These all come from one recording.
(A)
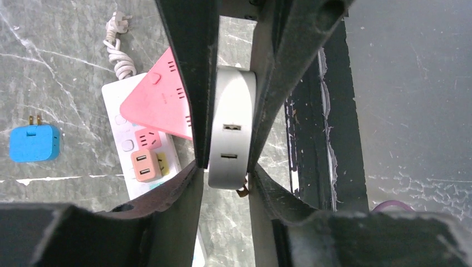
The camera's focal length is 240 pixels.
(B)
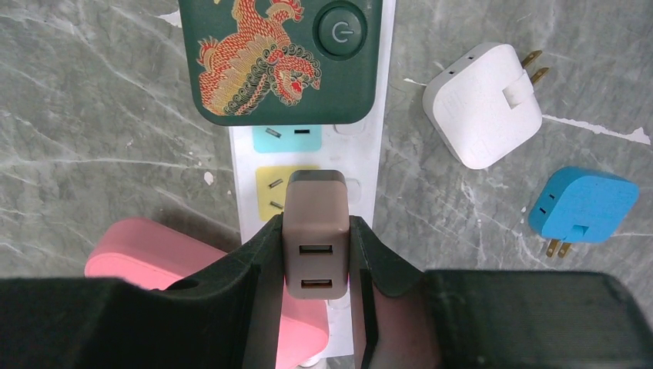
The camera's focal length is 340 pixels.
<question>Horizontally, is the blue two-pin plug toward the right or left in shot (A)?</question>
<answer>left</answer>
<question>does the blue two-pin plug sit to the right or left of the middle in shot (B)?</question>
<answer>right</answer>
